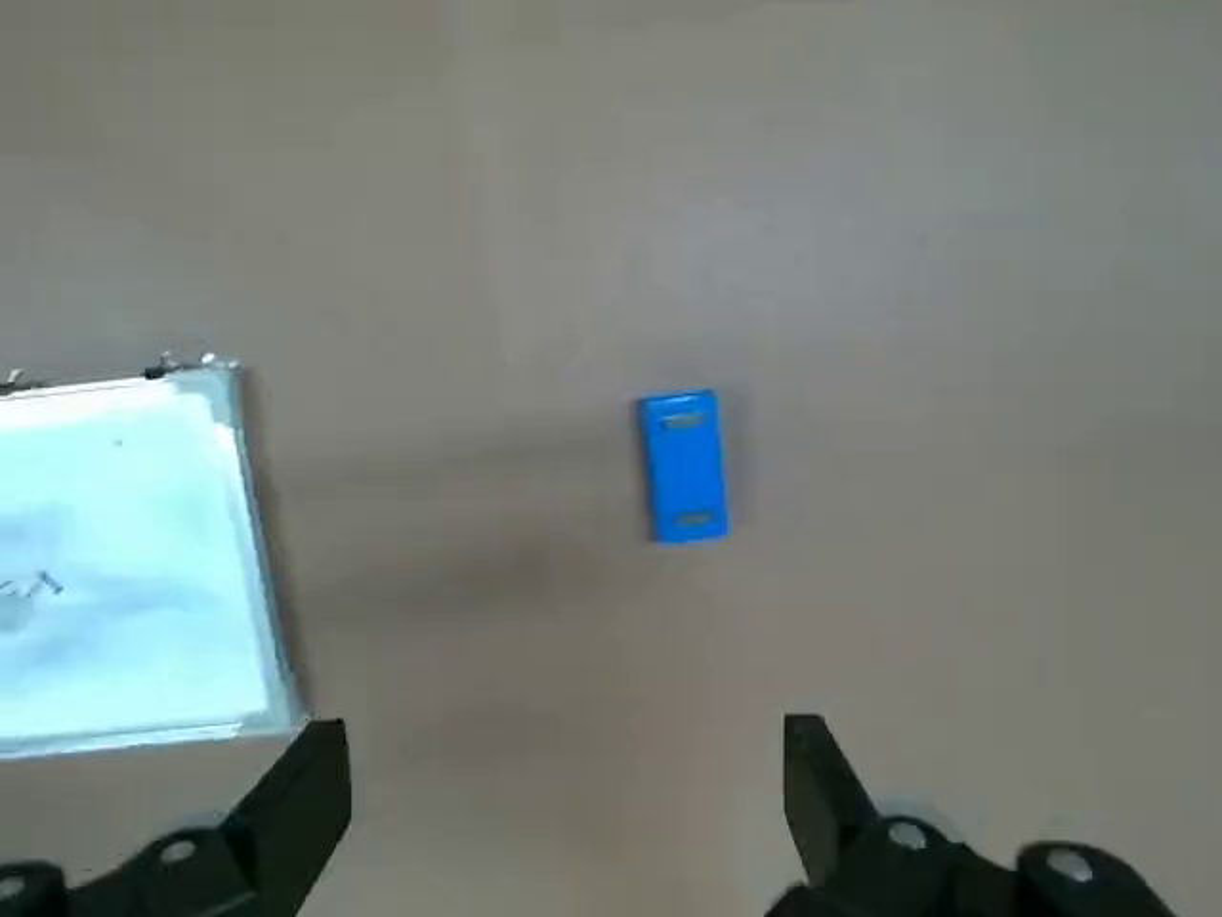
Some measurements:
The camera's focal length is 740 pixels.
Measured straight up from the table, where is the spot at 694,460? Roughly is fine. 3 centimetres
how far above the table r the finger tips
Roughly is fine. 41 centimetres
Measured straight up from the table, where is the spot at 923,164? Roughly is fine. 0 centimetres
